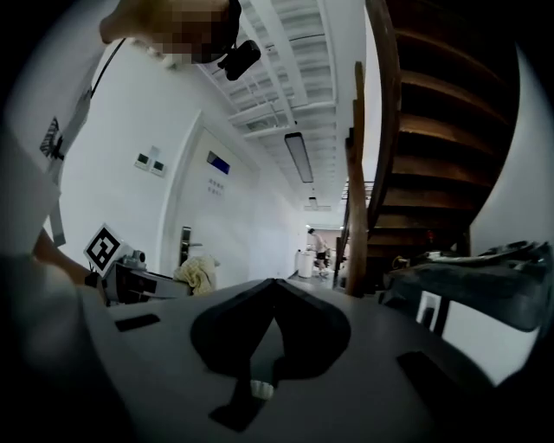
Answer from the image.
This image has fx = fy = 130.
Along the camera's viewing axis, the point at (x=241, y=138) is 139.4 centimetres out.
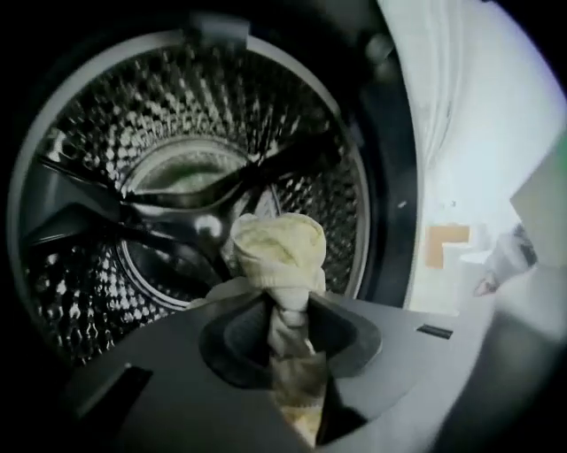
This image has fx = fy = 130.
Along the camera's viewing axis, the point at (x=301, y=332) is 8.4 centimetres out.
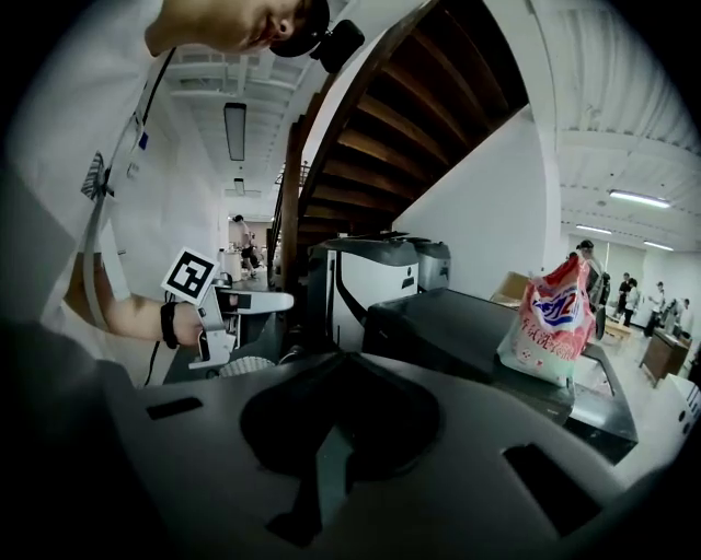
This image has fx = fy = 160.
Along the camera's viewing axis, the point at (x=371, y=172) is 138.3 centimetres out.
